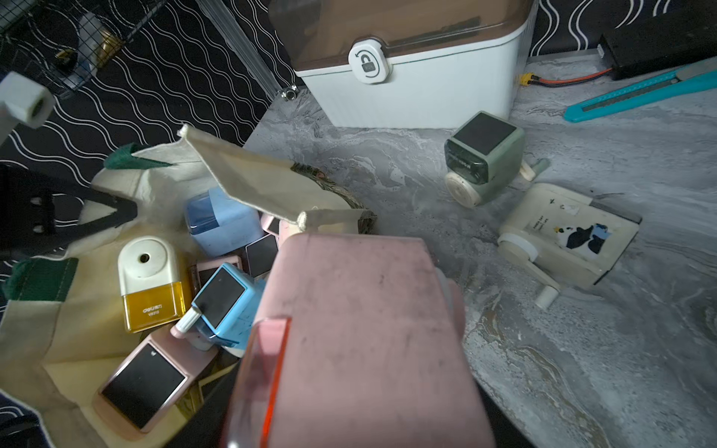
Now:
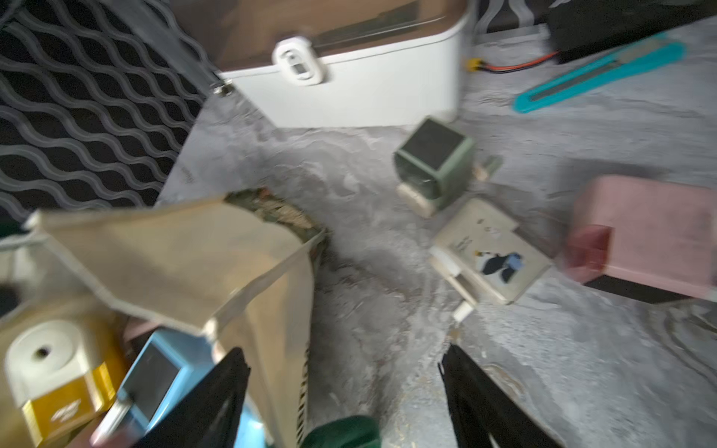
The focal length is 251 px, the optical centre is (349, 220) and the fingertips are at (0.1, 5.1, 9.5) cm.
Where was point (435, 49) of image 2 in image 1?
[494, 53]
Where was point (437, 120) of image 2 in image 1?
[490, 114]
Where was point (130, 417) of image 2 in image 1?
[202, 322]
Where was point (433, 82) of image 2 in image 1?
[487, 85]
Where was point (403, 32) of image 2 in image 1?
[466, 36]
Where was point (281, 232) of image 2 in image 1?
[337, 198]
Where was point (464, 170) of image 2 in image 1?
[513, 162]
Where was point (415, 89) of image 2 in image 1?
[468, 91]
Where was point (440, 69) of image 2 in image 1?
[495, 72]
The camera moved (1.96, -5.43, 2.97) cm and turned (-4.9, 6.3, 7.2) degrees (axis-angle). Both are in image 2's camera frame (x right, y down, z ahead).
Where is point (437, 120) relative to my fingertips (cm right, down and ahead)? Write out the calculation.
Same point in image 1: (490, 114)
Lens distortion: small
Corrected for the turn = (490, 114) rotated by (4.9, -6.3, -7.2) degrees = (446, 79)
Shift in y = 79 - 120 = -41 px
Pixels from centre = 79 - 220 = -141 px
Depth = (focal length * move down - pixels from centre * move ahead) / shift = (251 * (-5.43) - (-141) * 2.97) / (-41) = (-1362.93 - (-418.77)) / (-41) = -944.16 / (-41) = 23.0 cm
Right of the camera: about 8.1 cm
Down from the camera: about -8.6 cm
Offset = (right, down, depth) - fingertips = (8.1, -8.6, 23.0) - (0.1, 5.1, 9.5) = (8.0, -13.7, 13.5) cm
If I closed now, would that point be between the fingertips? no
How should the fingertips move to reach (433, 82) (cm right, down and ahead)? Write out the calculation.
Same point in image 1: (487, 85)
Lens distortion: small
Corrected for the turn = (487, 85) rotated by (4.9, -6.3, -7.2) degrees = (440, 49)
Shift in y = 49 - 82 = -33 px
Pixels from centre = 49 - 220 = -171 px
Depth = (focal length * move down - pixels from centre * move ahead) / shift = (251 * (-5.43) - (-171) * 2.97) / (-33) = (-1362.93 - (-507.87)) / (-33) = -855.06 / (-33) = 25.9 cm
Right of the camera: about 8.6 cm
Down from the camera: about -13.4 cm
Offset = (right, down, depth) - fingertips = (8.6, -13.4, 25.9) - (0.1, 5.1, 9.5) = (8.5, -18.5, 16.4) cm
If I closed now, would that point be between the fingertips? no
